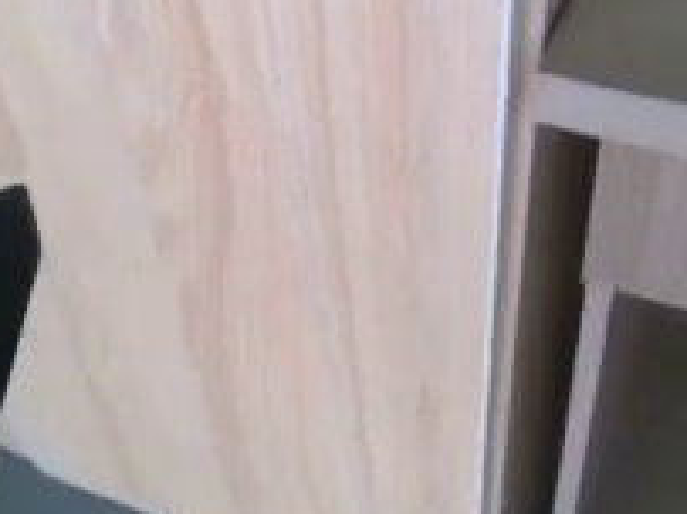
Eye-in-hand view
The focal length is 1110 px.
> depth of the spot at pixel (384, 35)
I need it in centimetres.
approximately 48.0 cm
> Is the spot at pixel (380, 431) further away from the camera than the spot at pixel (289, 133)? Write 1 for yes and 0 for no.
1
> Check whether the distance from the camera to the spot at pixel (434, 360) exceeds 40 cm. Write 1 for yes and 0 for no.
1
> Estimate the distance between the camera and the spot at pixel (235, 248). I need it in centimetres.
approximately 63.2 cm
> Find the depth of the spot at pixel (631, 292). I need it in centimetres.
approximately 55.7 cm
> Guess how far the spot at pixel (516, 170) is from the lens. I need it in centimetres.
approximately 52.0 cm
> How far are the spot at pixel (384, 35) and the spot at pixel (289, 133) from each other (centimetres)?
approximately 8.8 cm
